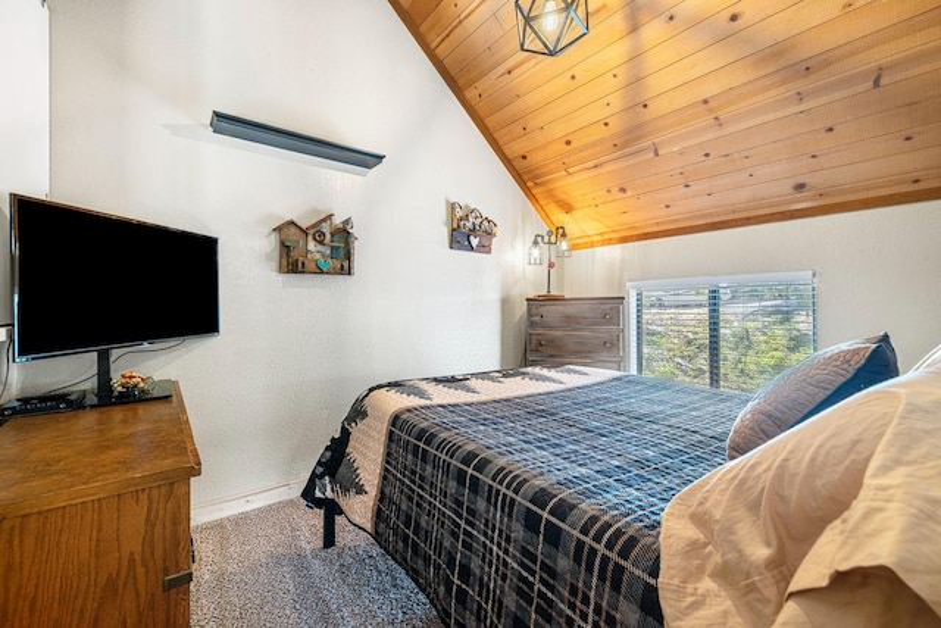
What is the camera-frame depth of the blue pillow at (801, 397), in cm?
87.4
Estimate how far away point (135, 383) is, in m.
1.52
